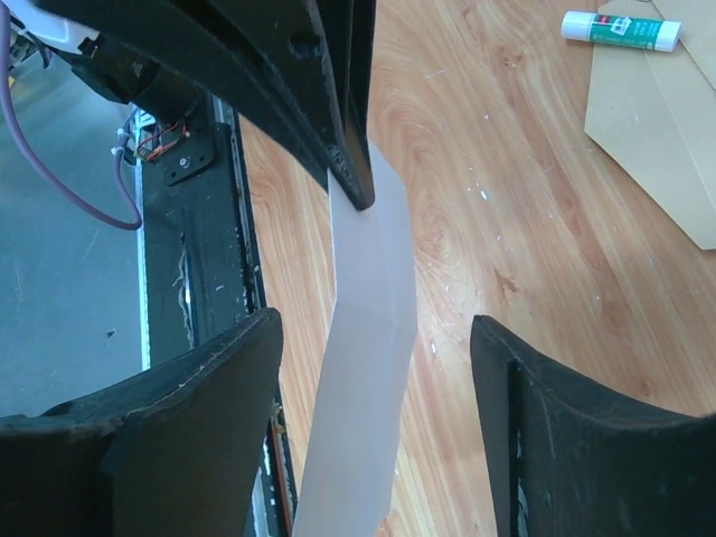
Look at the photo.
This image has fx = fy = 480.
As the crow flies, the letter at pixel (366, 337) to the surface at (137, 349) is 39.0 centimeters.
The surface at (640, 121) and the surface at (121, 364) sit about 51.1 centimeters from each other.
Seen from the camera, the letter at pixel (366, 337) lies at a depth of 17.6 centimeters.
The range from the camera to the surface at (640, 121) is 32.7 centimeters.
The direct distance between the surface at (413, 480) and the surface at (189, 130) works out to 43.2 centimeters.
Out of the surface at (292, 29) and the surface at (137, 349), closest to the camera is the surface at (292, 29).
